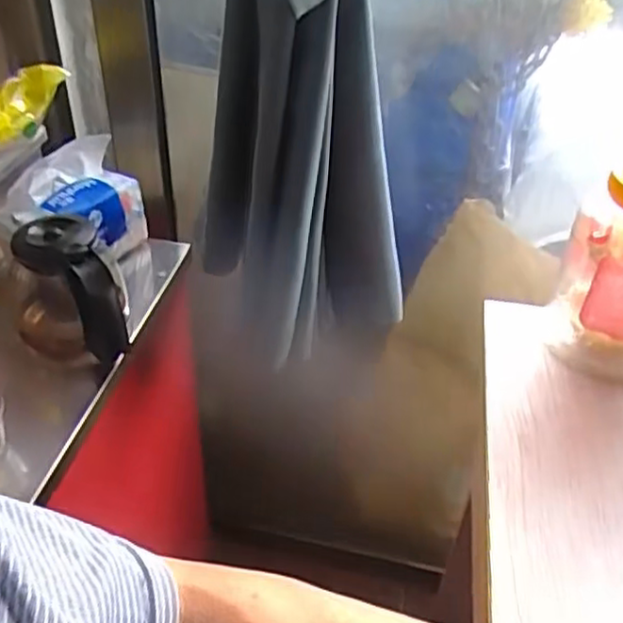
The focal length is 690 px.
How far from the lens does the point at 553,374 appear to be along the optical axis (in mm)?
584

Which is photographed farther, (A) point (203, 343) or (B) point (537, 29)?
(A) point (203, 343)

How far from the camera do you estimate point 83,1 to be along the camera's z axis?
82.1 cm

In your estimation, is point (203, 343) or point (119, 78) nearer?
point (119, 78)

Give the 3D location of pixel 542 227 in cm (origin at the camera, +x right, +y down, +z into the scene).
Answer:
(32.3, -11.8, 99.5)

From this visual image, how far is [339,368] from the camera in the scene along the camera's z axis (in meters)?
1.265

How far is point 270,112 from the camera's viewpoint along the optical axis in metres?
0.712

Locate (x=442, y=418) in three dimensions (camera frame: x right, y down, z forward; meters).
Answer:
(0.221, 0.181, 1.187)

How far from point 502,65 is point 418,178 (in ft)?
0.545

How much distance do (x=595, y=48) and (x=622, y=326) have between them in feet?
1.622

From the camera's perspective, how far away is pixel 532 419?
53.9 centimetres

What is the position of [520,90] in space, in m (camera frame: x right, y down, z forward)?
(0.270, -0.287, 0.917)

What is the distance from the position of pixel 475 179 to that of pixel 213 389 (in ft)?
2.106

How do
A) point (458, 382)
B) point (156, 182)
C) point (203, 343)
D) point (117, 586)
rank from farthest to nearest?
1. point (203, 343)
2. point (458, 382)
3. point (156, 182)
4. point (117, 586)

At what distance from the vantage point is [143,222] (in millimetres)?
819

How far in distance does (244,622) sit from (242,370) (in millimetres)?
1002

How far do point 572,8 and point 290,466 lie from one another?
2.944ft

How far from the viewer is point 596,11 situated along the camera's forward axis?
82.3cm

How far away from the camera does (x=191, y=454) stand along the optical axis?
112.5cm

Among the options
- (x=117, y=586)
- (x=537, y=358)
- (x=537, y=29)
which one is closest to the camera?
(x=117, y=586)

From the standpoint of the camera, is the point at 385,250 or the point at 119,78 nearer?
the point at 385,250

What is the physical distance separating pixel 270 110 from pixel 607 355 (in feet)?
1.291

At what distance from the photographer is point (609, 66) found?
3.147 feet
